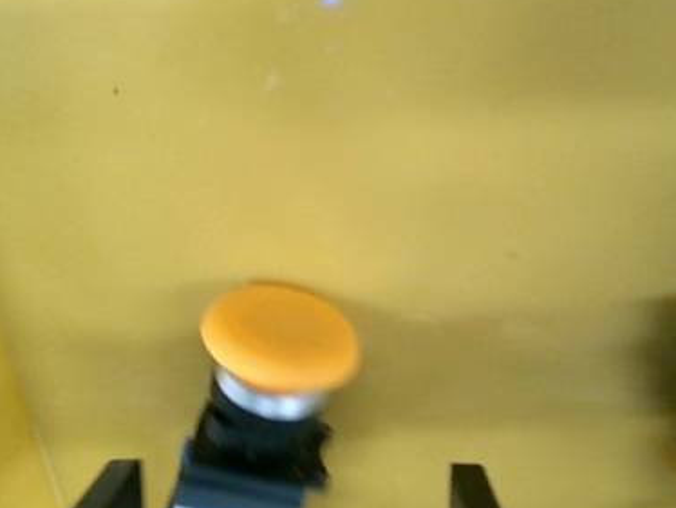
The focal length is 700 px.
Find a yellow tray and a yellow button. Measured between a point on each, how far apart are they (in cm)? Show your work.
Yellow tray: pixel (507, 76), depth ≈ 16.9 cm
Yellow button: pixel (284, 342), depth ≈ 17.4 cm
Gap in the image plane ≈ 8.5 cm
Depth gap = 17.4 - 16.9 = 0.5 cm
Total distance = √(gap in the image plane² + depth gap²) = √(8.5² + 0.5²) = 8.5 cm
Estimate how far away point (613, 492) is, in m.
0.215
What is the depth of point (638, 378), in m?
0.200
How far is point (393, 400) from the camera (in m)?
0.202
